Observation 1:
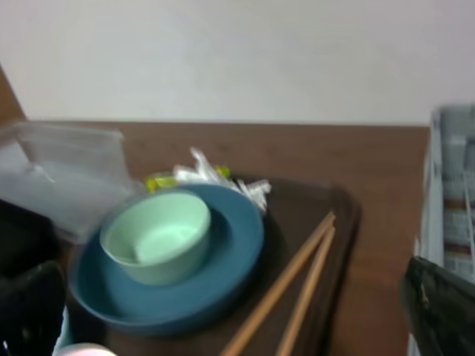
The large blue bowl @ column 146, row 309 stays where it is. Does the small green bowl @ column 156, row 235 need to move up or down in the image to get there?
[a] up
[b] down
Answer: b
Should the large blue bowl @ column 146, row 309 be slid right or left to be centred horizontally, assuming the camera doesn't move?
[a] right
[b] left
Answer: a
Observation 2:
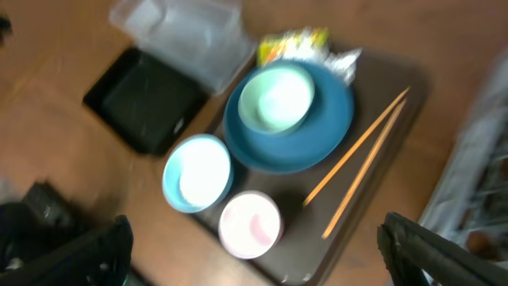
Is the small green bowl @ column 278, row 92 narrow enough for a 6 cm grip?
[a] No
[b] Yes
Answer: a
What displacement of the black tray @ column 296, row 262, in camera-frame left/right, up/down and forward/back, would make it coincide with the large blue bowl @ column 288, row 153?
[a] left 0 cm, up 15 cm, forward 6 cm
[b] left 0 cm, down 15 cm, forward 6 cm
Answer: a
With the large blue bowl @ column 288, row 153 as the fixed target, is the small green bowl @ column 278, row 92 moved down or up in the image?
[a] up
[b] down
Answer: b
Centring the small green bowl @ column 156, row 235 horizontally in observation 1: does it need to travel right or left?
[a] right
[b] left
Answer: a
